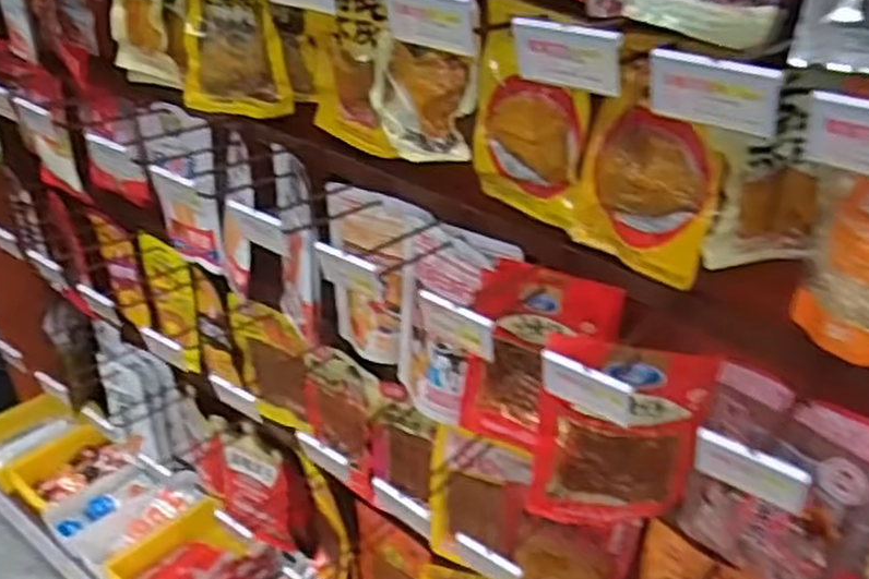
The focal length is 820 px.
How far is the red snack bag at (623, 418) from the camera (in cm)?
84.0
